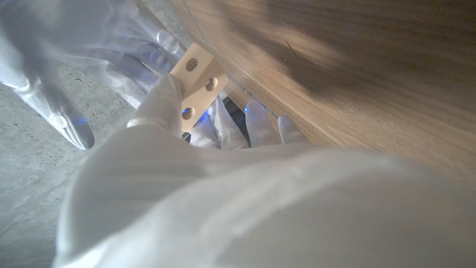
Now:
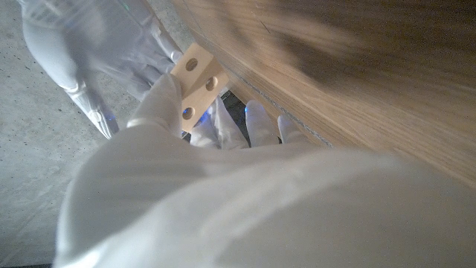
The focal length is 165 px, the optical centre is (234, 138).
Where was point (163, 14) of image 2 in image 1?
[161, 15]
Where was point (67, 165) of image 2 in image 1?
[48, 174]
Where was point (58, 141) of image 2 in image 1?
[37, 149]
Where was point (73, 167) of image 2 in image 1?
[55, 176]
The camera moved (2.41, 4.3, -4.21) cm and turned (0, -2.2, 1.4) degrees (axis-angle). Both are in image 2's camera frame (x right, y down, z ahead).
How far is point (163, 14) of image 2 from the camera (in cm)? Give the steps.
Match in image 1: (161, 15)
Lens distortion: small, but non-square pixels can throw off triangulation
Estimated depth ≈ 65.7 cm
